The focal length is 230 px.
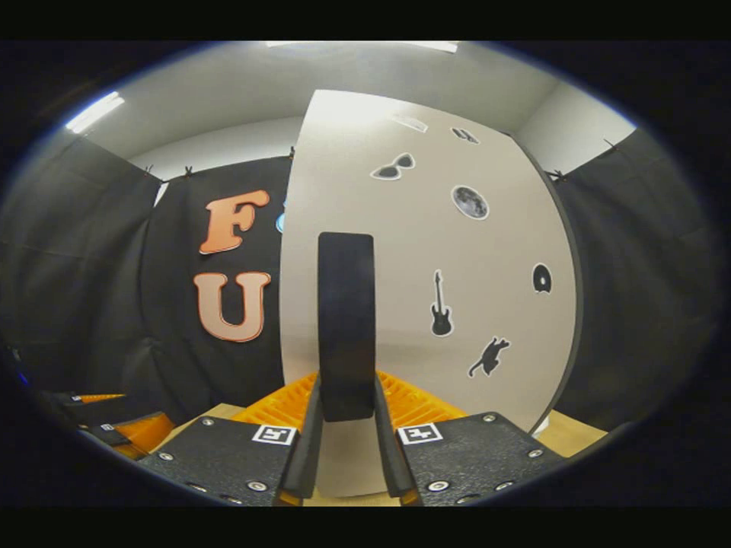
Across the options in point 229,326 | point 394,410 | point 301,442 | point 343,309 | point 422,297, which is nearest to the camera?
point 301,442

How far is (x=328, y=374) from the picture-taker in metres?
0.123

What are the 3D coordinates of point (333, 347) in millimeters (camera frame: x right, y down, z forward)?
(-18, 48, 126)

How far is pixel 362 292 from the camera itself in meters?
0.136

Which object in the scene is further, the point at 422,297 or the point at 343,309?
the point at 422,297

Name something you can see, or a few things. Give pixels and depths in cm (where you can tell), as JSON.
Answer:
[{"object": "vertical handle", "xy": [346, 304], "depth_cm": 13.2}, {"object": "sticker-covered door", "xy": [466, 304]}]

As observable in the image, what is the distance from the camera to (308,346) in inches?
6.93

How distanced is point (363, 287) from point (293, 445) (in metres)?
0.103

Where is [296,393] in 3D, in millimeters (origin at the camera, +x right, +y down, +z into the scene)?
(-38, 76, 109)

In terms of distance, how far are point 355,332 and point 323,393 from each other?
0.156 feet

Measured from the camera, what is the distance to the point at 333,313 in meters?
0.130

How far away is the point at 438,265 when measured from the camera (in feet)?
0.699

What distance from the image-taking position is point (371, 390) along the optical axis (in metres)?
0.127

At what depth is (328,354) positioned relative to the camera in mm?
125

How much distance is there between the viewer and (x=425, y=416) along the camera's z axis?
8.1 centimetres

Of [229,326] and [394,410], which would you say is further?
[229,326]

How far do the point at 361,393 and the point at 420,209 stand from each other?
0.191 metres

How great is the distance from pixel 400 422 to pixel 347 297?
3.26 inches
